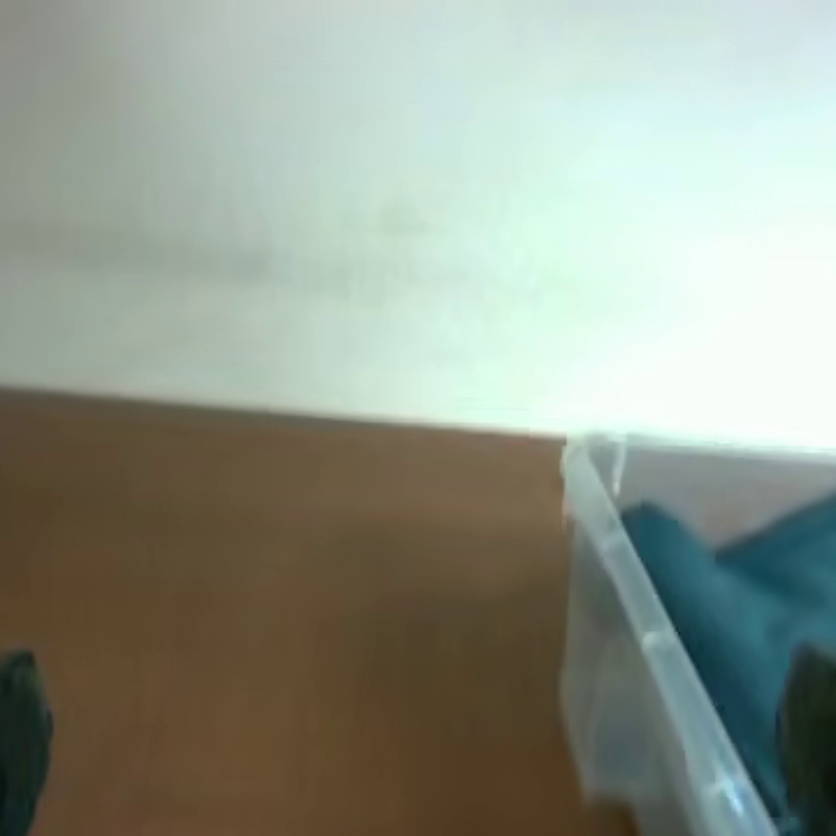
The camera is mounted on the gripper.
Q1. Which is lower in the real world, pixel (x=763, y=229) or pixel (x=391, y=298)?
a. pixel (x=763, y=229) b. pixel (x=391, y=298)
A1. b

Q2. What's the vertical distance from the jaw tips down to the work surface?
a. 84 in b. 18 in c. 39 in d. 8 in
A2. d

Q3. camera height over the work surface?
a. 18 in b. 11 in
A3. b

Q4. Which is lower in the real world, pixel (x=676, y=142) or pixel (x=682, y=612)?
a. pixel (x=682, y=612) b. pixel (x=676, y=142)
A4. a

